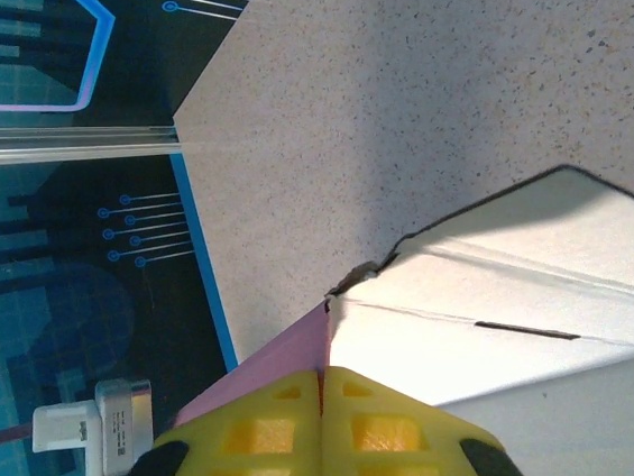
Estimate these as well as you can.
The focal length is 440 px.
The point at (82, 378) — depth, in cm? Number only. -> 64.5
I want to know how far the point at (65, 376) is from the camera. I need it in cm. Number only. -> 63.3
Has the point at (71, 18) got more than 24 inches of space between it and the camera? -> no
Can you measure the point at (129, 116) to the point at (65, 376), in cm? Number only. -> 41.0
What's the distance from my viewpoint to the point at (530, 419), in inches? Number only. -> 12.6
